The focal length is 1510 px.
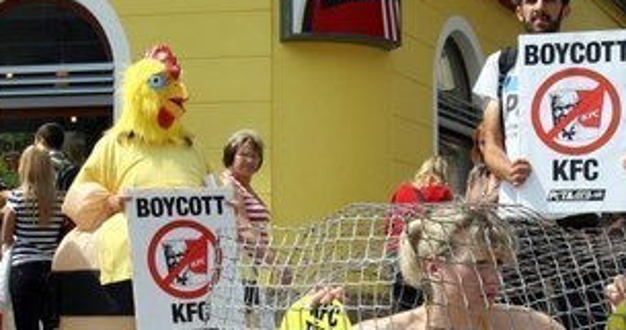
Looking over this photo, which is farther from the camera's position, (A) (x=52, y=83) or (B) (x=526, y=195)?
(A) (x=52, y=83)

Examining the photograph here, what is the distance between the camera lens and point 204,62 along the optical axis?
45.1ft

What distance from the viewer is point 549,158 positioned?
611 centimetres

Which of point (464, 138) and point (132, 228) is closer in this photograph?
point (132, 228)

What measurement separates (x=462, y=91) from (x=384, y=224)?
39.8ft

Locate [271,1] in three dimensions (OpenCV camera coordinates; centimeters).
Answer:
(-37, -148, 1362)

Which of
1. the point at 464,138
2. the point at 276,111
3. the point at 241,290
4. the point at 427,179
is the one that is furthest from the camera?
the point at 464,138

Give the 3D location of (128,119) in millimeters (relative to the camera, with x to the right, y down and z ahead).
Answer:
(-820, -201, 6742)

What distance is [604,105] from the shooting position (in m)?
6.08

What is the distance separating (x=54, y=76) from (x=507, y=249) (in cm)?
1018

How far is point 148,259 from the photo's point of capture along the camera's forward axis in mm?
6212

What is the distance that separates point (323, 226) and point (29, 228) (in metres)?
4.90

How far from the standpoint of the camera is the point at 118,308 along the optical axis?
640 centimetres

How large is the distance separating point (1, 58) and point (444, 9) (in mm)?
4731

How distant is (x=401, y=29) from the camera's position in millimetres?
14396

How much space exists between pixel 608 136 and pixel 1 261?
5.22 m

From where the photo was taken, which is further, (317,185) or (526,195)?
(317,185)

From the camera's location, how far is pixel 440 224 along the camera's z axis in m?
4.40

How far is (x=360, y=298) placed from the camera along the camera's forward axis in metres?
4.87

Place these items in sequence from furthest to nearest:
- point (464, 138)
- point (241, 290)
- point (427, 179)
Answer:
point (464, 138)
point (427, 179)
point (241, 290)

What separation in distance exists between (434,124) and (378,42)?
218 centimetres

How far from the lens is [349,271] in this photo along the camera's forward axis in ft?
16.2

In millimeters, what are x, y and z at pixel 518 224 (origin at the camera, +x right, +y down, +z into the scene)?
(725, 210, 5340)
